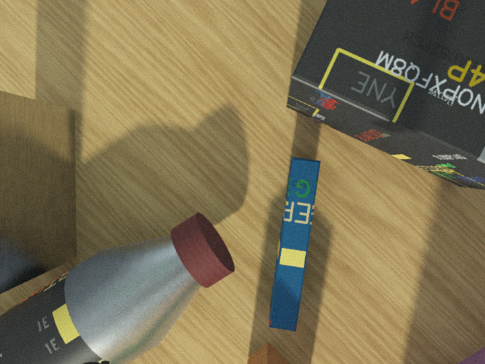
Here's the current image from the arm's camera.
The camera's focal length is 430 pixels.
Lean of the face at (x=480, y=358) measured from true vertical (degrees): 6
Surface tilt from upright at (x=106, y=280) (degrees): 52
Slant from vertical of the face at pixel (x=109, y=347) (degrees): 64
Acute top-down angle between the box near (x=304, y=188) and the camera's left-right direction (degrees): 82
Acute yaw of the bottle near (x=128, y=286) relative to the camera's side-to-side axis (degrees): 33
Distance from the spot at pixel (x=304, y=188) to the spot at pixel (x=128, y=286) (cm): 8.2
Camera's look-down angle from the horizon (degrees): 85
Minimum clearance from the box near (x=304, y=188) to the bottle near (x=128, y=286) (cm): 1.8
